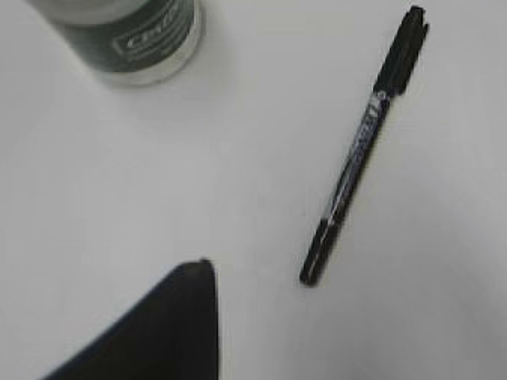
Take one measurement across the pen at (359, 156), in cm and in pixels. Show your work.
Physical span ≈ 14.3 cm
Edge pixels: (304, 285), (423, 9)
Span in pixels = √((423 − 304)² + (285 − 9)²) = 301 px
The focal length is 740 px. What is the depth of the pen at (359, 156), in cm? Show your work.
Depth = focal length × physical span / span in pixels = 740 × 14.3 / 301 = 35.2 cm
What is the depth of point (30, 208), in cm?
33.3
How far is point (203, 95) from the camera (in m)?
0.352
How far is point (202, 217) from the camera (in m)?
0.335
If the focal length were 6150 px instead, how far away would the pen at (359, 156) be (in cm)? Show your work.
Depth = focal length × physical span / span in pixels = 6150 × 14.3 / 301 = 292.2 cm
